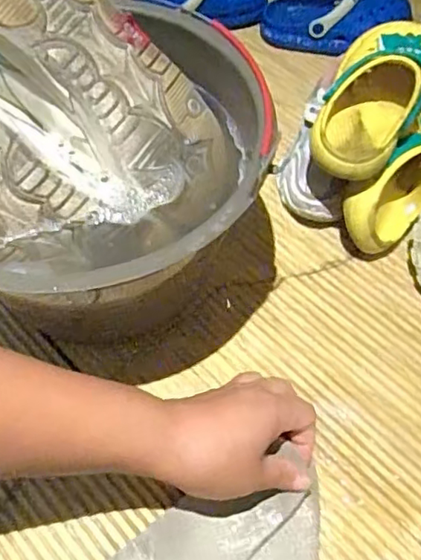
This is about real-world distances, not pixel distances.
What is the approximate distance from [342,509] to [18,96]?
0.389 m

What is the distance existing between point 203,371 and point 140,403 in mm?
153

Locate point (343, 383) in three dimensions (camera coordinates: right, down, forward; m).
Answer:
(0.109, 0.085, 0.483)

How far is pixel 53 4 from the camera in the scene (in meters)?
0.377

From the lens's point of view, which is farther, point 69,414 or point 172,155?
point 172,155

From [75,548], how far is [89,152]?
0.956 ft

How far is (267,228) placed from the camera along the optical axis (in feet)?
1.813

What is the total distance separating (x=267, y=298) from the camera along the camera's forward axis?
51.6 cm

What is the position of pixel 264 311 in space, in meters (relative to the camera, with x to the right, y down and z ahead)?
(0.047, 0.027, 0.511)

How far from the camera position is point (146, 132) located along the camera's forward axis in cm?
42.0

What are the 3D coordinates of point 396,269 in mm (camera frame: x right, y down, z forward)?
(169, -10, 527)

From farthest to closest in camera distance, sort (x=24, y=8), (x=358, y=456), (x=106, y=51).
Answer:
(x=358, y=456) > (x=106, y=51) > (x=24, y=8)

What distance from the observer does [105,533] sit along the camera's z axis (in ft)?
1.387

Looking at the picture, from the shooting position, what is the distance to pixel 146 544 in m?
0.414

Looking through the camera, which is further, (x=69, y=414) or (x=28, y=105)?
(x=28, y=105)

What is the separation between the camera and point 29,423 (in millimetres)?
294

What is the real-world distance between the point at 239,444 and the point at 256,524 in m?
0.092

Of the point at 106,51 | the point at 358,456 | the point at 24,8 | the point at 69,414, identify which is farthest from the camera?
the point at 358,456

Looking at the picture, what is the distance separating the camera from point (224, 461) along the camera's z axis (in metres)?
0.355

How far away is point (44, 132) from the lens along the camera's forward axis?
1.445ft

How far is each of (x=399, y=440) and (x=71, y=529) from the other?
256 millimetres

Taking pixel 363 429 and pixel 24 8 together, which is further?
pixel 363 429

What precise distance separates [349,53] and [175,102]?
191 mm
